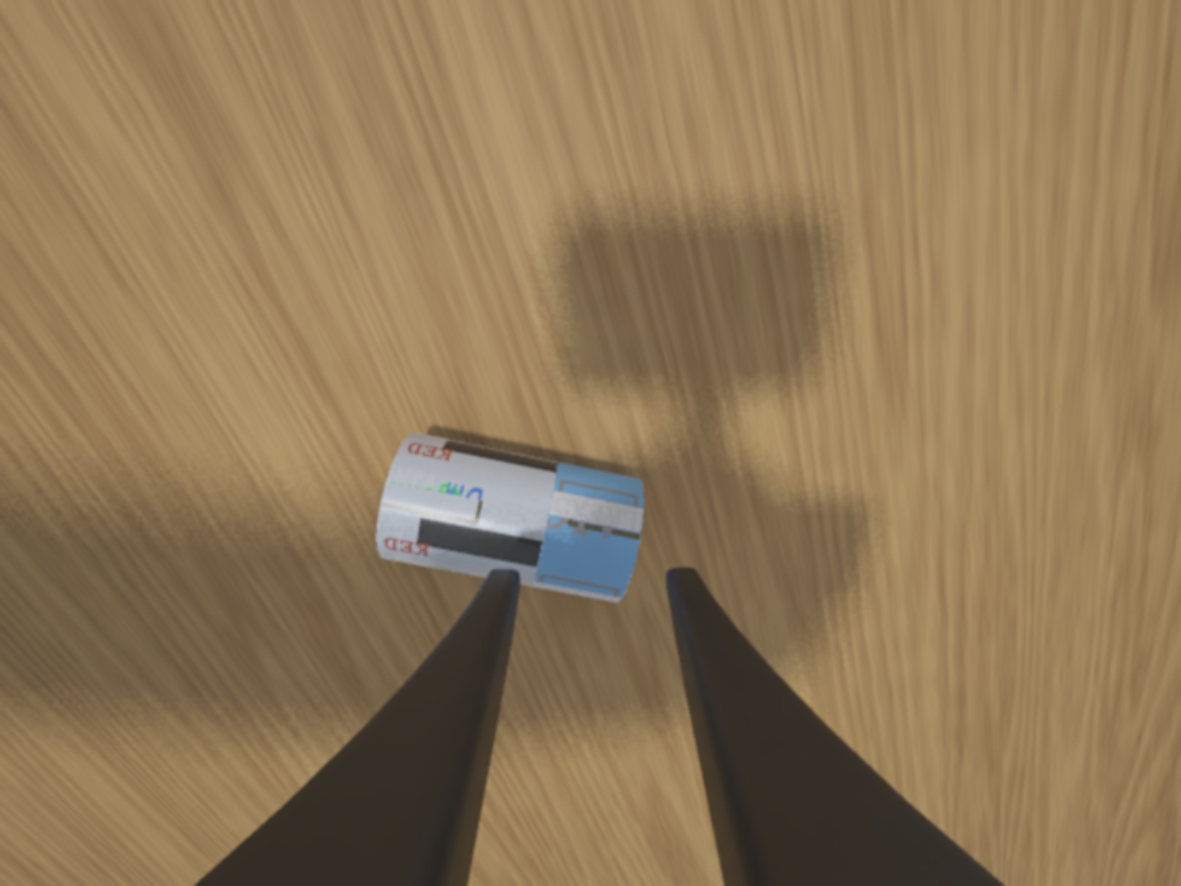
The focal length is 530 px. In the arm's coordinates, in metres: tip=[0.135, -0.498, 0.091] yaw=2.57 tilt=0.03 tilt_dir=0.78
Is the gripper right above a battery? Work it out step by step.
Battery: at (510, 517)
Going straight down, the gripper lands at: (593, 516)
Gap right in the image ≈ -0.019 m
Gap up in the image ≈ 0.001 m
Image right, in the arm's axes = (cos(yaw), sin(yaw)) = (cos(2.57), sin(2.57)) = (-0.841, 0.541)
Image up, in the arm's axes = (-sin(yaw), cos(yaw)) = (-0.541, -0.841)
Move = gap right × image right + gap up × image up = -0.019 × (-0.841, 0.541) + 0.001 × (-0.541, -0.841) = (0.015, -0.011) m
Target = tip + move = (0.135, -0.498) + (0.015, -0.011) = (0.150, -0.509) m
Length of the move = √(0.015² + (-0.011)²) = 0.019 m
Lined up (within 0.02 m)? 0.019 < 0.02, so yes
